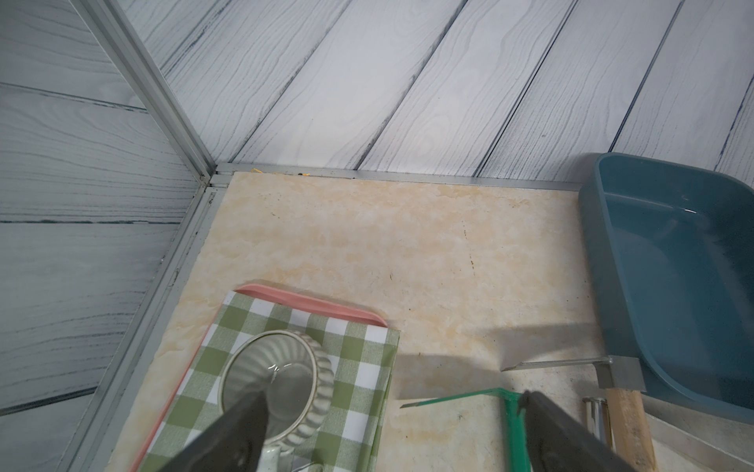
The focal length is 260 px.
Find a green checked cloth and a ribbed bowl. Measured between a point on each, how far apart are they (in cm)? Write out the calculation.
Green checked cloth: at (359, 346), depth ≈ 31.1 cm
Ribbed bowl: at (281, 362), depth ≈ 30.0 cm
Gap in the image plane ≈ 9.0 cm
Depth gap = 31.1 − 30.0 = 1.1 cm
Total distance = √(gap in the image plane² + depth gap²) = √(9.0² + 1.1²) = 9.1 cm
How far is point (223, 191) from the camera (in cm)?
46.0
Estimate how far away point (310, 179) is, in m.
0.462
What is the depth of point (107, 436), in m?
0.296
